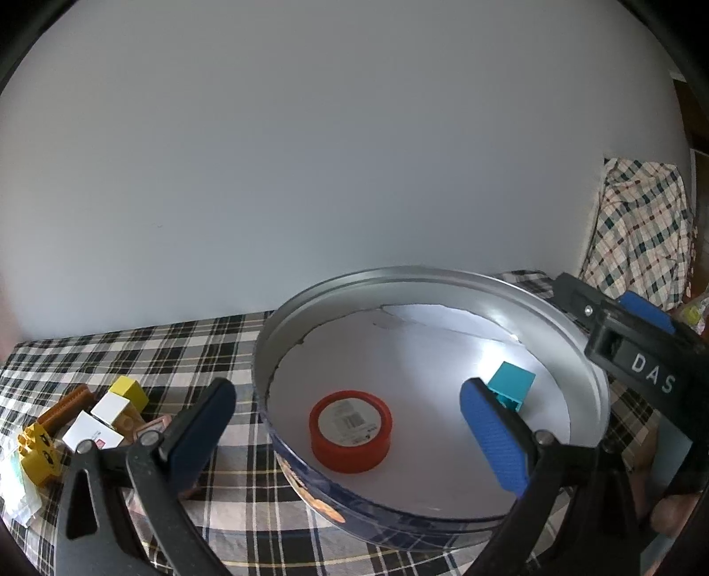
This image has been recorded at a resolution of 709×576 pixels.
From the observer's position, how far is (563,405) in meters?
0.166

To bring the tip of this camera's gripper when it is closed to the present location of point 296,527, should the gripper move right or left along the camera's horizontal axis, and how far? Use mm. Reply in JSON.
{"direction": "left", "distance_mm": 29}

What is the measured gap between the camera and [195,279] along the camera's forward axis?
30.5 centimetres

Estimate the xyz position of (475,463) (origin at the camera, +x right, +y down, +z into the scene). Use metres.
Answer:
(0.086, 0.107, 0.144)

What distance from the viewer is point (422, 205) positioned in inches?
13.07

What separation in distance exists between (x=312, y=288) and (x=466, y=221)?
0.846 feet

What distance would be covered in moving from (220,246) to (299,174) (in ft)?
0.412

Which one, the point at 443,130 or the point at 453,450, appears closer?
the point at 453,450

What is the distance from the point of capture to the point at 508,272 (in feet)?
1.388

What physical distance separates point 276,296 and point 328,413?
0.694 ft

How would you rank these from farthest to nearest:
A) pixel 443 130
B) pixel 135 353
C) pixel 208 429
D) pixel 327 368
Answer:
pixel 443 130 → pixel 135 353 → pixel 327 368 → pixel 208 429

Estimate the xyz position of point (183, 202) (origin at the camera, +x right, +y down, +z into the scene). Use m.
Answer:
(-0.191, -0.118, 0.260)

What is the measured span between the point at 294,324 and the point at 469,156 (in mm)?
319

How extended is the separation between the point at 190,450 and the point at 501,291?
0.289 meters

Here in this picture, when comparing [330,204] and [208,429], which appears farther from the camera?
[330,204]

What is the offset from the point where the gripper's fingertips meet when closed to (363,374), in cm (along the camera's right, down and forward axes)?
(1.5, 2.7, 9.8)

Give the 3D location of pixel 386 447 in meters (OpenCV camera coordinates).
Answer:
(0.024, 0.090, 0.151)

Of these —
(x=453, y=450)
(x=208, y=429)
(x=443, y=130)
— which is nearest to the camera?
(x=208, y=429)

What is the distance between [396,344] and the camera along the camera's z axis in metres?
0.265

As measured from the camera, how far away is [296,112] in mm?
245

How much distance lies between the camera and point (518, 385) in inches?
6.32

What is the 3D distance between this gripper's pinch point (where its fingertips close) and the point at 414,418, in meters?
0.092

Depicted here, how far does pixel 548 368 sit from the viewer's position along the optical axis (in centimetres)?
20.7

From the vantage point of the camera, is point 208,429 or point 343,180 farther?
point 343,180

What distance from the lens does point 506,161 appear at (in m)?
0.323

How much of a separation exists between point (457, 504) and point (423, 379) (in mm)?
118

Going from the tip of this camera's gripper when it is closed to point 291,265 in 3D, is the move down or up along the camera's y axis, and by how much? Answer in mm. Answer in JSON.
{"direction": "up", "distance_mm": 81}
